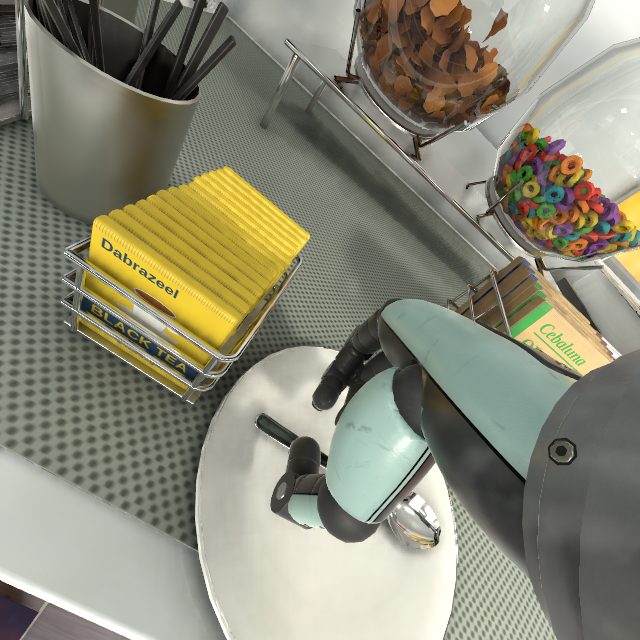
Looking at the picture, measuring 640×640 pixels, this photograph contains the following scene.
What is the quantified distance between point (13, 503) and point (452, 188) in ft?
1.625

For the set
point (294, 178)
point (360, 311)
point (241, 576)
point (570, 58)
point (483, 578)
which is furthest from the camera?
point (570, 58)

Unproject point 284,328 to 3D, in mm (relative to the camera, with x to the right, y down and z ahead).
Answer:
(-27, 6, 235)

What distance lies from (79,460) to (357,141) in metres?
0.693

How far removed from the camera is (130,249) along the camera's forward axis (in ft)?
0.369

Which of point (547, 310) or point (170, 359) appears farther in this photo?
point (547, 310)

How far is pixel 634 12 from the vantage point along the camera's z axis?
48.0 cm

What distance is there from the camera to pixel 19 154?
0.187 metres

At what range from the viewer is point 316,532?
162 mm

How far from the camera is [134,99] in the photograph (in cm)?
14.0

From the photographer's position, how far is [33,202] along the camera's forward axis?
0.577 feet

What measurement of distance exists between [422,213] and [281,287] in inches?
21.58

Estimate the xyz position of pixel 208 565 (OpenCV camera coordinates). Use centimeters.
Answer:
(-4.4, 9.7, 12.3)

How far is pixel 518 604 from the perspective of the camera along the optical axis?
0.725 ft

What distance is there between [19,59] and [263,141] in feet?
0.807

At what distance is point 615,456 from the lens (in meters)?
0.037

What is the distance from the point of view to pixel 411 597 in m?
0.169

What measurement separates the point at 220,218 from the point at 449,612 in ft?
0.797

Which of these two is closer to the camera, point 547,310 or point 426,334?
point 426,334

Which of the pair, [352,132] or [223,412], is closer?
[223,412]

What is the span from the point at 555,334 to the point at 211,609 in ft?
0.870

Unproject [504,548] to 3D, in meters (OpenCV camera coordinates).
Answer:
(0.035, 0.043, 0.059)

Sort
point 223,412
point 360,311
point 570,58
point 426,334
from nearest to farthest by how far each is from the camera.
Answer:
point 426,334, point 223,412, point 360,311, point 570,58
